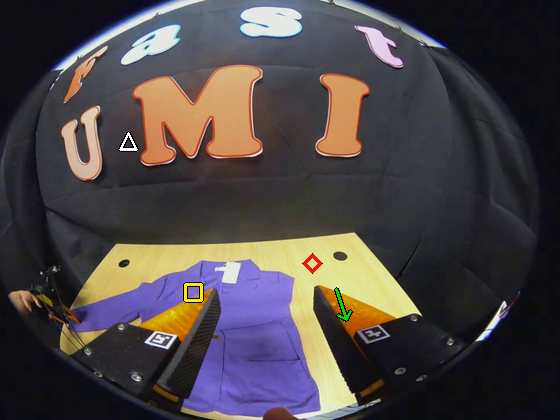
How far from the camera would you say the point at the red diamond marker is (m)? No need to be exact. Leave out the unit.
0.61

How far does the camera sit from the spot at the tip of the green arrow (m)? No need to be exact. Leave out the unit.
0.09

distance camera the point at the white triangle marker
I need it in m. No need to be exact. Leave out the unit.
0.37

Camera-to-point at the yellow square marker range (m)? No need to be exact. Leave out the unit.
0.44

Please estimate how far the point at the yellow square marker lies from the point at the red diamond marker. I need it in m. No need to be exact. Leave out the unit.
0.40

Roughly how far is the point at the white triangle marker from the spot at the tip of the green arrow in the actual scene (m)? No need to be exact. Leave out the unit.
0.62

